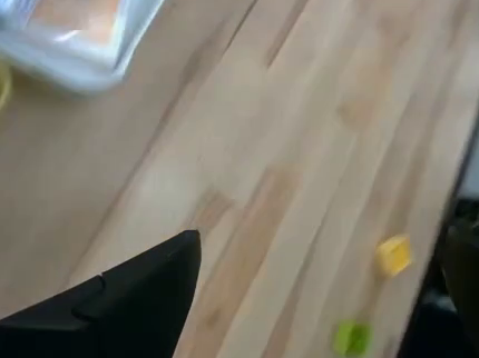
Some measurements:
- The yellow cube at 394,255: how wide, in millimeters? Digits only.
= 41
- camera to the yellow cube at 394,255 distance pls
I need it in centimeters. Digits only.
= 41.4
